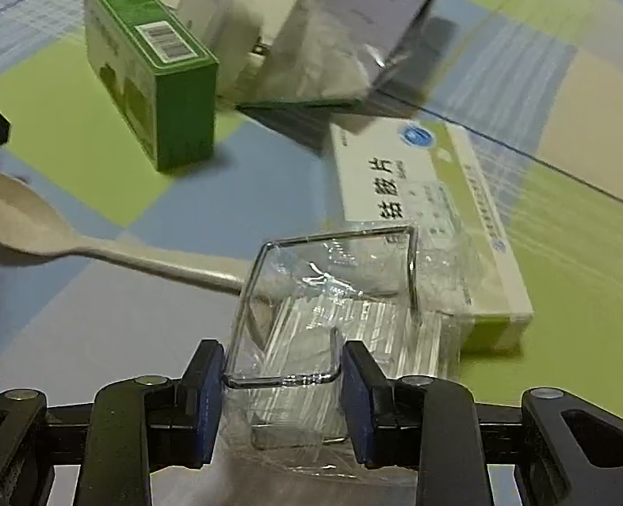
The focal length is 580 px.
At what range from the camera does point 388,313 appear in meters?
0.159

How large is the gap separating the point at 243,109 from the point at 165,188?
7.4 cm

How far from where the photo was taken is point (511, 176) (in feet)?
1.026

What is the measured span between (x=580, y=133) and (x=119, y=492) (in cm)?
36.4

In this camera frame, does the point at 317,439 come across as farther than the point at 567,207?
No

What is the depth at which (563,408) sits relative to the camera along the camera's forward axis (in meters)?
0.086

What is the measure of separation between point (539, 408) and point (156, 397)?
0.210ft

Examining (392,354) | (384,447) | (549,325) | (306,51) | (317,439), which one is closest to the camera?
(384,447)

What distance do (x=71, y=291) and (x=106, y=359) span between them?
36 millimetres

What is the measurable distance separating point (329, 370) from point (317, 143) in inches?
7.52

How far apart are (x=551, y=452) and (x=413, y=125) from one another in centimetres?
23.5

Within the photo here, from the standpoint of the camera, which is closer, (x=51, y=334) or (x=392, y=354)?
(x=392, y=354)

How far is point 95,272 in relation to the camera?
234 mm

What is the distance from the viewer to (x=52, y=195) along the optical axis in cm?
25.6

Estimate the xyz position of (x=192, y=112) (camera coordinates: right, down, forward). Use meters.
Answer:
(-0.054, -0.064, 0.261)

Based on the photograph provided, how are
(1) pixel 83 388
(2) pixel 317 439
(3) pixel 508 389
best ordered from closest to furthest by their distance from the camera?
(2) pixel 317 439 < (1) pixel 83 388 < (3) pixel 508 389

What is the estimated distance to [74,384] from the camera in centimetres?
20.0

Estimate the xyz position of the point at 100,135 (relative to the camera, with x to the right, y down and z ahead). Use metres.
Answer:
(-0.108, -0.060, 0.287)

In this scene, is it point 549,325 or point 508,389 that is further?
point 549,325

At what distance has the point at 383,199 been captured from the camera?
0.818ft

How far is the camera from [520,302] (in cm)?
22.4

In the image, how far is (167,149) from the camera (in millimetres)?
269

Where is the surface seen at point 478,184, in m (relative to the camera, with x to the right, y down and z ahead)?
(0.077, -0.031, 0.266)
